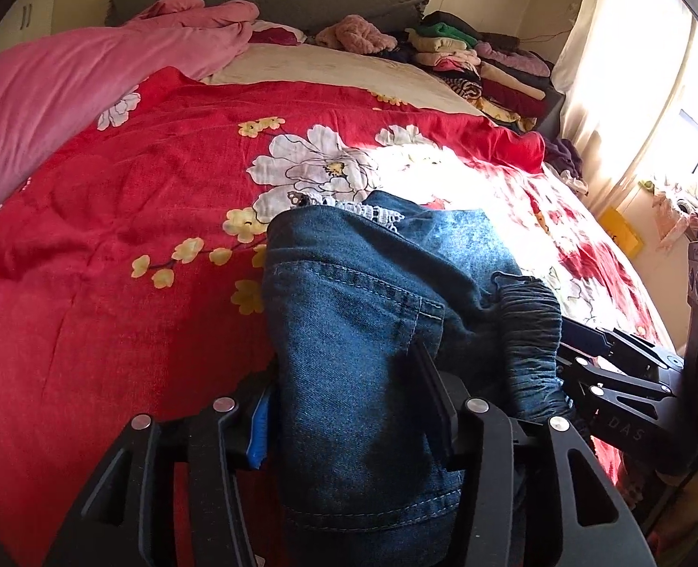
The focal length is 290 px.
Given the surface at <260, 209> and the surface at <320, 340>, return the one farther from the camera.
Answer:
the surface at <260, 209>
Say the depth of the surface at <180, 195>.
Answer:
18.3 centimetres
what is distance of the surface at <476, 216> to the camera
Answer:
20.7 centimetres
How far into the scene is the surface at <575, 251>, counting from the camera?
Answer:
29.0 centimetres
